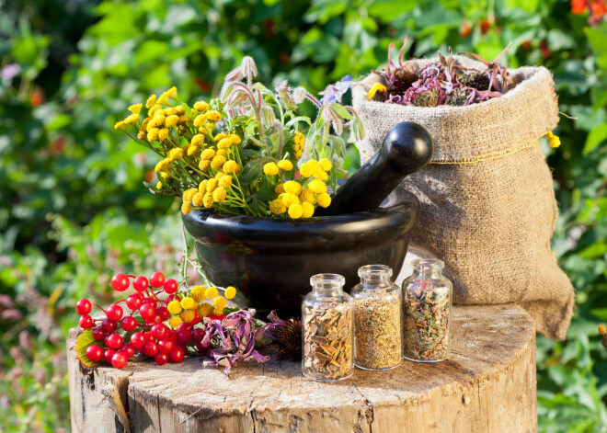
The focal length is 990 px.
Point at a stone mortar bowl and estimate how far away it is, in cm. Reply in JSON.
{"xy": [299, 249], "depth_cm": 59.8}
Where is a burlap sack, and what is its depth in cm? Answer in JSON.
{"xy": [486, 195], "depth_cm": 66.7}
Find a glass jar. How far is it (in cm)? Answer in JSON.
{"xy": [327, 330], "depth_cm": 57.2}
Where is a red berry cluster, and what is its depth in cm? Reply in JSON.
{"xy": [138, 330], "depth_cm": 63.5}
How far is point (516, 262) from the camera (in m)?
0.689
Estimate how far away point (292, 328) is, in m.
0.606
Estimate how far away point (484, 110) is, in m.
0.645
